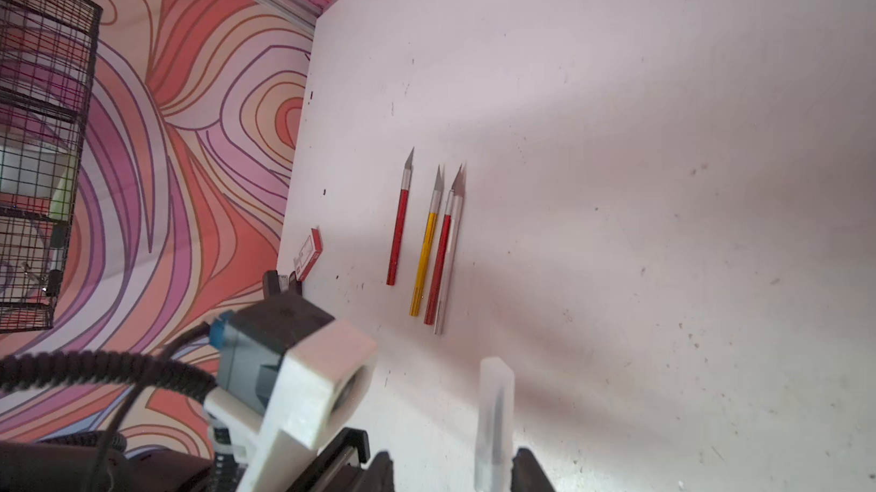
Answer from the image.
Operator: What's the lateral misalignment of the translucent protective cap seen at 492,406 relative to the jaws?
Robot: It comes to 11 mm right.
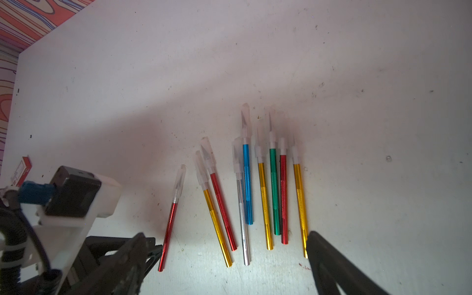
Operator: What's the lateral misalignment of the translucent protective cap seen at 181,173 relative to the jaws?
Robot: It comes to 76 mm left.
